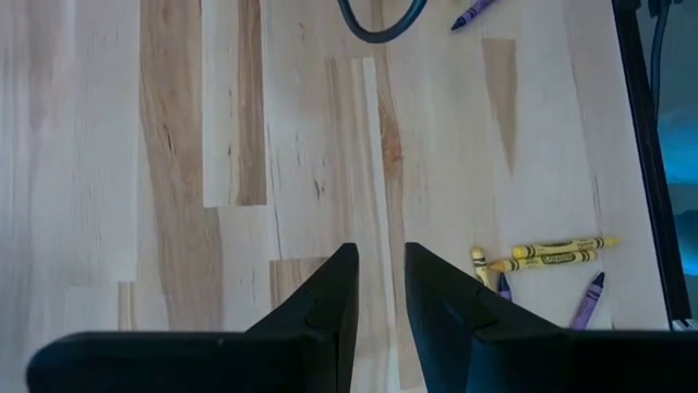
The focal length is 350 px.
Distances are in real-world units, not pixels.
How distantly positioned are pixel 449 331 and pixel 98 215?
257 millimetres

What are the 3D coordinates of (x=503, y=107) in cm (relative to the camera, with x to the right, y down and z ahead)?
(12.6, -7.7, 29.2)

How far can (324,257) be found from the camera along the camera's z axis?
0.839ft

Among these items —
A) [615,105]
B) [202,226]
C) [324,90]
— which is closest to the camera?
[202,226]

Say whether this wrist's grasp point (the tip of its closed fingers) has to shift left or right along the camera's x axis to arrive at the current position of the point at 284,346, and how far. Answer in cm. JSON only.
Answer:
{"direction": "left", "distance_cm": 1.7}

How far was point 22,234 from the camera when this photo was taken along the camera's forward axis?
0.231 metres

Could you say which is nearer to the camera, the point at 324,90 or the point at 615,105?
the point at 324,90

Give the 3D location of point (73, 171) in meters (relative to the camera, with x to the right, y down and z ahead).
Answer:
(-0.191, -0.019, 0.241)

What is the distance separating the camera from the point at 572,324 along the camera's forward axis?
274 millimetres

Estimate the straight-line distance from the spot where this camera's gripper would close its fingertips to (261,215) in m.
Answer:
0.162

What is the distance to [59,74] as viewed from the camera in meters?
0.248

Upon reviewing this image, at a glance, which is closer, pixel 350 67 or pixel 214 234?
pixel 214 234

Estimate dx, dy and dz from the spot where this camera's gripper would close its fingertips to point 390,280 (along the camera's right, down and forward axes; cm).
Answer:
(1.9, 4.0, 15.0)

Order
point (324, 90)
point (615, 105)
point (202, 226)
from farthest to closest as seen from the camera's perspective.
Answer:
1. point (615, 105)
2. point (324, 90)
3. point (202, 226)

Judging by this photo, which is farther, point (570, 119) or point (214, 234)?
point (570, 119)

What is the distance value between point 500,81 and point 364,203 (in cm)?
15.6

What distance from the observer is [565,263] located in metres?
0.280

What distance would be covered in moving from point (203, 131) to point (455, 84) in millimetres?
201

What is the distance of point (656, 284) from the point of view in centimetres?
28.9

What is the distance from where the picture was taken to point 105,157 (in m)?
0.244

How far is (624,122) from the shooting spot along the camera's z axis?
12.05 inches

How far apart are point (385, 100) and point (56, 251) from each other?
0.834ft

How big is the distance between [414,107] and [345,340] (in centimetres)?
24.1

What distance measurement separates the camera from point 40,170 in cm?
23.8

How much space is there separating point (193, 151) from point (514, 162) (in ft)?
0.815

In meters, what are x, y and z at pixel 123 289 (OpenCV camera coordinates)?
(-0.153, 0.060, 0.235)

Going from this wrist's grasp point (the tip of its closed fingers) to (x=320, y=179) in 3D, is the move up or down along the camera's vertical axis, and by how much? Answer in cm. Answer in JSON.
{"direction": "up", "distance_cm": 3.4}
